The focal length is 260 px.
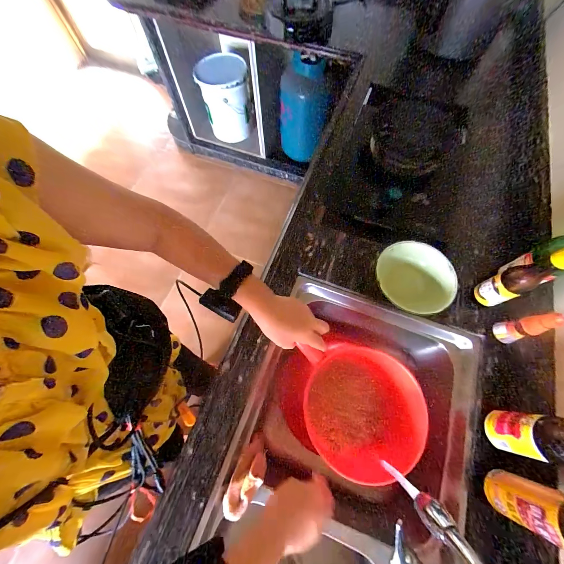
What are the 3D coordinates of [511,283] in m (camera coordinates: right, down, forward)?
(0.440, 0.002, 0.492)

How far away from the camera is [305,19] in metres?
0.90

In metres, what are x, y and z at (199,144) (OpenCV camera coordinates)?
(-0.548, -0.911, 1.691)

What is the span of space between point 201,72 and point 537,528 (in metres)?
1.97

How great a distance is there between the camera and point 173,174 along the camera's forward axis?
185.9cm

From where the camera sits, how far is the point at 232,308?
42.0 cm

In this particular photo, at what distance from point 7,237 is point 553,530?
2.139ft

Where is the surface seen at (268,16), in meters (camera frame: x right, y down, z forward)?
(-0.052, -1.007, 0.970)

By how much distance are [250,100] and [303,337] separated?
148.4 cm

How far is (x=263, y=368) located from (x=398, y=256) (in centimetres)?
39.4

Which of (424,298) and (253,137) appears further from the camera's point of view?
(253,137)

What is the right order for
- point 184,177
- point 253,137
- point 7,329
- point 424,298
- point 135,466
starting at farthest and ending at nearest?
point 184,177 → point 253,137 → point 424,298 → point 135,466 → point 7,329

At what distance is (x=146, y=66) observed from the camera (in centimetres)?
136.2

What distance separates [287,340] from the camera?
1.413 ft

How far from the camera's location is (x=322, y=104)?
133.1 cm

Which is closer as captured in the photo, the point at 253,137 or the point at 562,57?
the point at 562,57

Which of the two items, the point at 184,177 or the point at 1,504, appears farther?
the point at 184,177

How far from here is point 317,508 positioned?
1.348 feet

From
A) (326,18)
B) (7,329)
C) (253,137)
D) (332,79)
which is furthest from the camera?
(253,137)

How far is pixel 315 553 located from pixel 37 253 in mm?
805

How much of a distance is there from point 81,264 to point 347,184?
2.364 feet

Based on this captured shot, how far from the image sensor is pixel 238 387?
0.53 metres

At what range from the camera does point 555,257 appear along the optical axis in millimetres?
417
